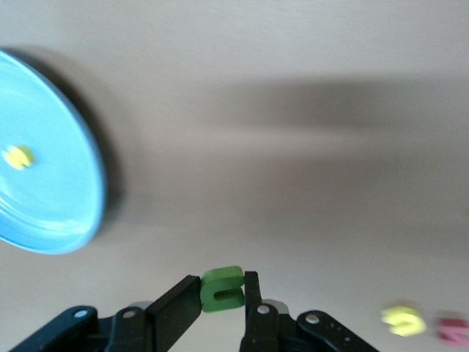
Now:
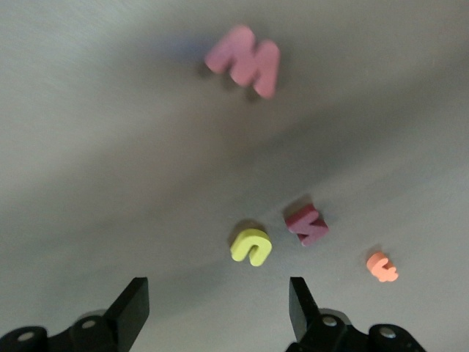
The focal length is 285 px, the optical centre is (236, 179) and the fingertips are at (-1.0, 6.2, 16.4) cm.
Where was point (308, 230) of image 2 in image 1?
[455, 337]
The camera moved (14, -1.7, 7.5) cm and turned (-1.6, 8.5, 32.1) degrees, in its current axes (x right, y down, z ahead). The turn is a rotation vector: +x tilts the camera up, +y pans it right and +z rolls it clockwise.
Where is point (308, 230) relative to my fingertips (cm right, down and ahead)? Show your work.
In image 1: (455, 337)
Lens distortion: small
Corrected for the turn = (455, 337) rotated by (1.6, -8.5, -32.1) degrees = (435, 198)
Shift in x = 435 - 308 = 127 px
Pixels from centre = 435 - 236 = 199 px
Depth = (focal length * move right - pixels from centre * move ahead) / shift = (285 * 14 - 199 * 7.5) / 127 = (3990 - 1492.5) / 127 = 2497.5 / 127 = 19.7 cm
Right of the camera = (x - centre x) * depth / focal length = (308 - 236) * 19.7 / 285 = 5.0 cm
Down from the camera = (y - centre y) * depth / focal length = (230 - 179) * 19.7 / 285 = 3.5 cm
From the fingertips = (right, down, depth) - fingertips = (5.0, 3.5, 19.7) - (-1.0, 6.2, 16.4) = (6.0, -2.7, 3.3) cm
If I closed now, would that point be between the fingertips? no
